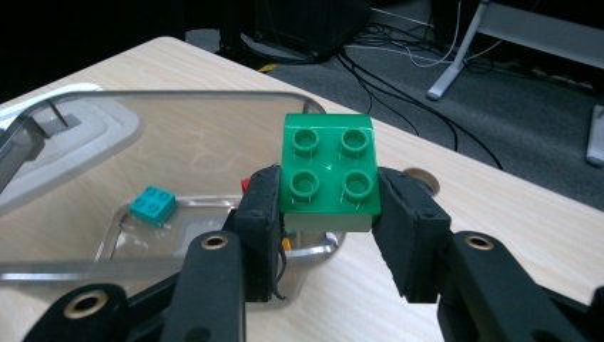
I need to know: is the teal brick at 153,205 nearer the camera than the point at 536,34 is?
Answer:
Yes.
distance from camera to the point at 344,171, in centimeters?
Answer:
In camera coordinates, the point at 344,171 has a depth of 10.0cm.
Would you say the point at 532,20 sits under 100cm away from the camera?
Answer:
No.
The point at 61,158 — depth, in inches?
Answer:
From the lens, the point at 61,158 is about 10.4in away.
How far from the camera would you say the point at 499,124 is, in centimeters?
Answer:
The range from the camera to the point at 499,124 is 153.7cm.
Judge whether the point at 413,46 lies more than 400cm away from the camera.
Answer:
No.
